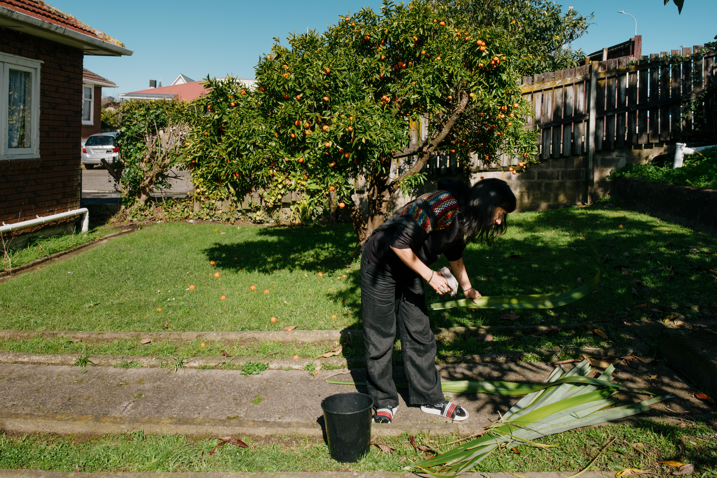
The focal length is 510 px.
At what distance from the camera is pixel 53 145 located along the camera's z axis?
9.33 metres

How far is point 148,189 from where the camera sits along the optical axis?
1130 centimetres

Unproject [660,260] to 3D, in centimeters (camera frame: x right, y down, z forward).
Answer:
(359, 26, 610)

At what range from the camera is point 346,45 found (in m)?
6.64

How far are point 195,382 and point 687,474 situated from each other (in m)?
3.51

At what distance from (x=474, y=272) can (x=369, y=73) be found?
278 centimetres

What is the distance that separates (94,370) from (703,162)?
9010 millimetres

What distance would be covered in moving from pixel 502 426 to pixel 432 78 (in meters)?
4.06

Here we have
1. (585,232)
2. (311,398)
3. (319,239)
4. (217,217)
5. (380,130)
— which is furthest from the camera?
(217,217)

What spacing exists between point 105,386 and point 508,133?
555 centimetres

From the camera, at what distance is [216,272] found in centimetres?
714

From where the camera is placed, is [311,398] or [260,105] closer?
[311,398]

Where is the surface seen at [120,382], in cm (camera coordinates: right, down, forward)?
(-198, 120, 428)

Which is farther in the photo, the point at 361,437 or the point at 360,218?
the point at 360,218

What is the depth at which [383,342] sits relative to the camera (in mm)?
3553

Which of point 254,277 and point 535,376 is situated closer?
point 535,376

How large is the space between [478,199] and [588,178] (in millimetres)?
7998

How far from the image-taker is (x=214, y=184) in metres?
6.31

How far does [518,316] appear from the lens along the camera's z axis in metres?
5.23

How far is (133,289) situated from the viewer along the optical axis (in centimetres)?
648

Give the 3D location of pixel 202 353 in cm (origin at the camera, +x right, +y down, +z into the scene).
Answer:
(-146, 107, 480)

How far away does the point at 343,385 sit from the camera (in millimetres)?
4230

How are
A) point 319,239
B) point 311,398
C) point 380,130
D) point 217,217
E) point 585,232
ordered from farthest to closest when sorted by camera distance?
point 217,217, point 319,239, point 585,232, point 380,130, point 311,398
